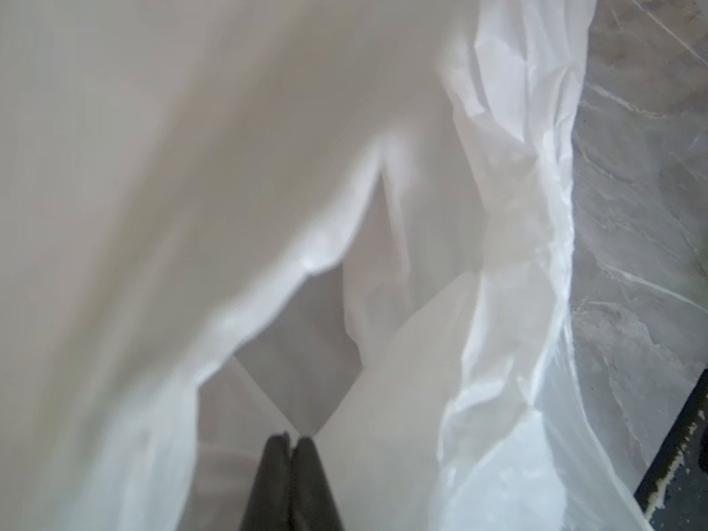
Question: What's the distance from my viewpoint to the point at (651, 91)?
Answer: roughly 362 mm

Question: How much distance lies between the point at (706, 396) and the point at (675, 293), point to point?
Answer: roughly 54 mm

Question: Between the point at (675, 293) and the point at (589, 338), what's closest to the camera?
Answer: the point at (589, 338)

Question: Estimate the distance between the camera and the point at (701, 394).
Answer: roughly 292 mm

